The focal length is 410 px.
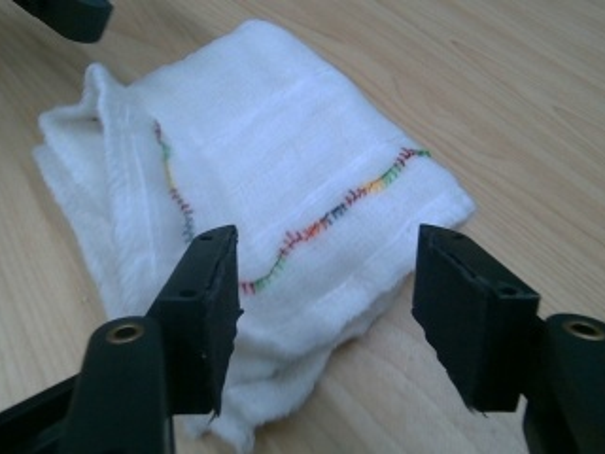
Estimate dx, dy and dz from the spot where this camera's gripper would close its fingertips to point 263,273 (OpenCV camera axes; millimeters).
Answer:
(-19, 9, 23)

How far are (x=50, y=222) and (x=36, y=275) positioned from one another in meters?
0.024

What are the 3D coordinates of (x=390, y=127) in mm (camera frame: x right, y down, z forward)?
(35, -40, 166)

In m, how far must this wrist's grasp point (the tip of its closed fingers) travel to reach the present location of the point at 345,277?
0.029

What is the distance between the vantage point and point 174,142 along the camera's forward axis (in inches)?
6.24

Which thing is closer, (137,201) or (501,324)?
(501,324)

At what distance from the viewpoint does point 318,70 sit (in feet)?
0.589

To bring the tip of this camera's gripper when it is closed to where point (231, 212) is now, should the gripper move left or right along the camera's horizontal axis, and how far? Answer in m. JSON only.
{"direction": "left", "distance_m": 0.031}

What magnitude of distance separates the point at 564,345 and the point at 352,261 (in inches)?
3.14

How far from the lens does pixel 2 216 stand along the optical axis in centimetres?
16.3

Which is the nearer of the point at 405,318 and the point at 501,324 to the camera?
the point at 501,324

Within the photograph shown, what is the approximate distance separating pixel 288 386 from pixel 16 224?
0.127 meters

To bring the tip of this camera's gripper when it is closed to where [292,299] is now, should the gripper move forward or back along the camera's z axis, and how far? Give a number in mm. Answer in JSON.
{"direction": "forward", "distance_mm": 21}

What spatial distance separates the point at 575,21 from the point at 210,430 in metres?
0.351

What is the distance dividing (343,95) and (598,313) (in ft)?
0.443

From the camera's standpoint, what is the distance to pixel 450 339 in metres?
0.080

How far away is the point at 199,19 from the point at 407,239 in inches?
7.92

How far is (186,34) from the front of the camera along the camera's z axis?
0.800ft

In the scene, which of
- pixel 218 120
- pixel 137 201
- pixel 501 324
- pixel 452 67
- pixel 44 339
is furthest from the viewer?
pixel 452 67

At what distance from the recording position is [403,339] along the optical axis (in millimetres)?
152

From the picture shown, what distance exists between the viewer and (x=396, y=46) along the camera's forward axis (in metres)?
0.258

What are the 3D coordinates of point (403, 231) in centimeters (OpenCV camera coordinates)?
(3.5, 0.2, 14.4)

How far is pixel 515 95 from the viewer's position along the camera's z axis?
0.790ft

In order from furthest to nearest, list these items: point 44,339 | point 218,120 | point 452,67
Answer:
point 452,67
point 218,120
point 44,339

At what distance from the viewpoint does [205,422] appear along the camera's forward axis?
0.125 metres

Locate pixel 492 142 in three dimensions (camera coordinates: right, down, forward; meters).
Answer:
(0.099, -0.044, 0.216)
